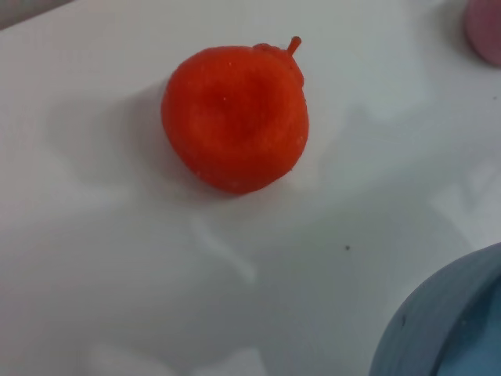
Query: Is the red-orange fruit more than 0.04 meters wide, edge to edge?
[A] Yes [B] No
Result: [A] Yes
